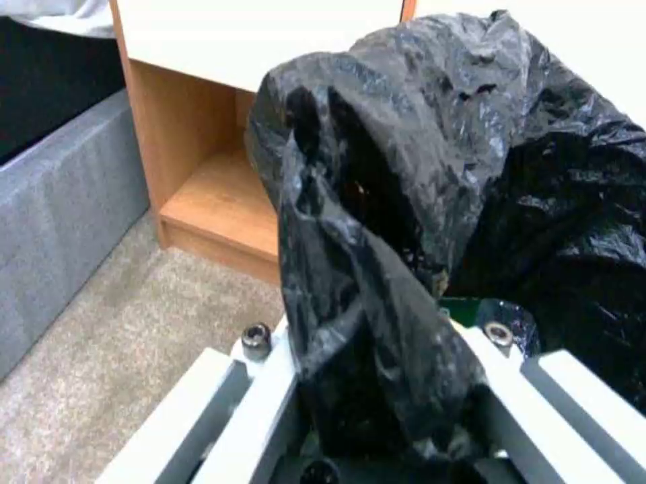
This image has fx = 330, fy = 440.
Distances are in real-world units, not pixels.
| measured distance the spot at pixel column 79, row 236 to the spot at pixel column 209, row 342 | 0.248 metres |
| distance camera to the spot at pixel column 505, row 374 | 0.085 metres |
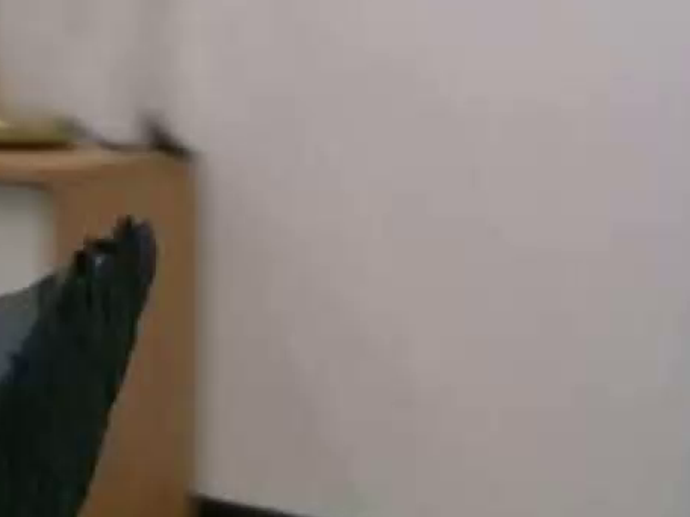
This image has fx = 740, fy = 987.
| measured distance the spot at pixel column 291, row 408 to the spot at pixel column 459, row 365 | 0.253 metres |
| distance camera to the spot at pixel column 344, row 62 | 1.007 metres |
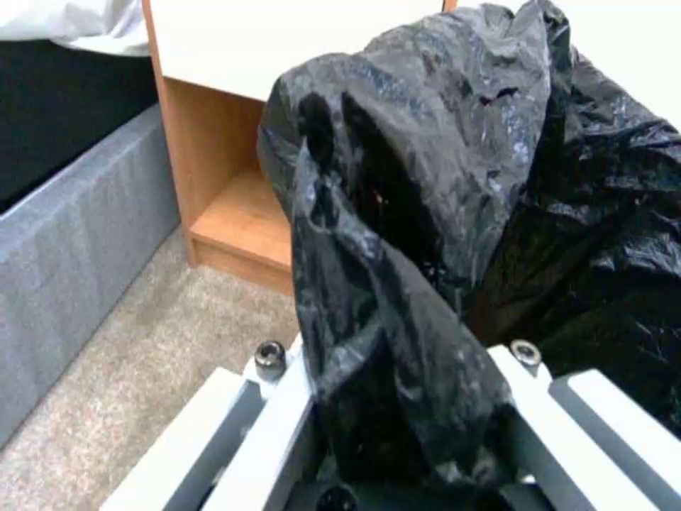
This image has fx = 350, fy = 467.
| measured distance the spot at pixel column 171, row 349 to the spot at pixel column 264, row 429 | 0.536 metres |
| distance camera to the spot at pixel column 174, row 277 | 0.638 metres |
